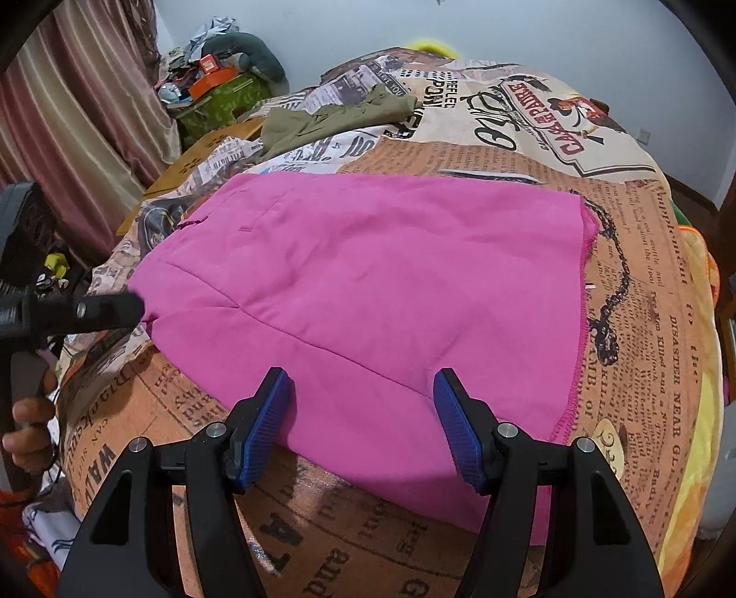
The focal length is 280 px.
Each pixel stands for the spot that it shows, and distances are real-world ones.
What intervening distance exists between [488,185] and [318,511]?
0.256m

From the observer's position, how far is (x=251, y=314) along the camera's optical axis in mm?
142

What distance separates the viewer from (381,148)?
339 millimetres

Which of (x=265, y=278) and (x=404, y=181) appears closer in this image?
(x=265, y=278)

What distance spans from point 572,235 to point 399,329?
0.153m

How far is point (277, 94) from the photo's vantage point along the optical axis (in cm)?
141.5

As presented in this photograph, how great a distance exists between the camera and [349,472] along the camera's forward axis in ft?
0.306

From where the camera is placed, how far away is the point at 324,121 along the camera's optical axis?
1.427 feet

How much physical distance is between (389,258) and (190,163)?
2.741 feet

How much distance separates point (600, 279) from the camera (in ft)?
0.543

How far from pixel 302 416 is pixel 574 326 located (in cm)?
15.4

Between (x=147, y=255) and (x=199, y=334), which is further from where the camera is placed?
(x=147, y=255)

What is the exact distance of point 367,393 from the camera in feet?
0.377

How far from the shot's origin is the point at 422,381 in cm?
12.0

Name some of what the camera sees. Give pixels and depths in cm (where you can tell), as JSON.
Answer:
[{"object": "olive garment", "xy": [331, 120]}, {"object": "pink pants", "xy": [368, 295], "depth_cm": 15.2}, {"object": "printed bedspread", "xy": [644, 322]}]

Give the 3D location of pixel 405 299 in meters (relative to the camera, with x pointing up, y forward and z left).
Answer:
(0.003, 0.149, -0.024)

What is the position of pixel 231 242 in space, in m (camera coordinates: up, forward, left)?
(0.044, 0.183, 0.090)

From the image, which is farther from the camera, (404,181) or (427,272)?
(404,181)
